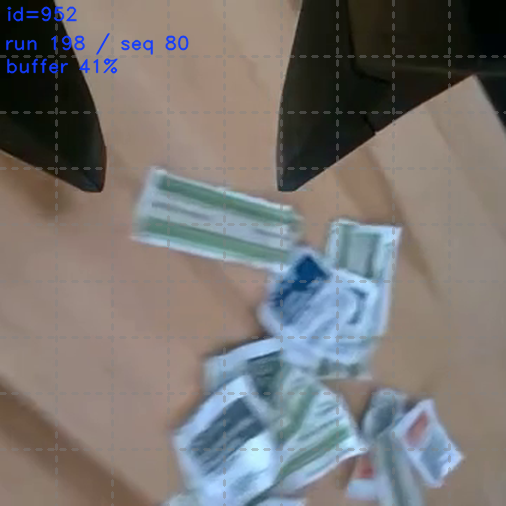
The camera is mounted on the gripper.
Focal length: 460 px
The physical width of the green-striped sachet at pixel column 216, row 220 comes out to 3.4 cm.
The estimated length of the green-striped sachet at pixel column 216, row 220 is 8.4 cm.
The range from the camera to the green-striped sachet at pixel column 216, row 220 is 22.2 cm.
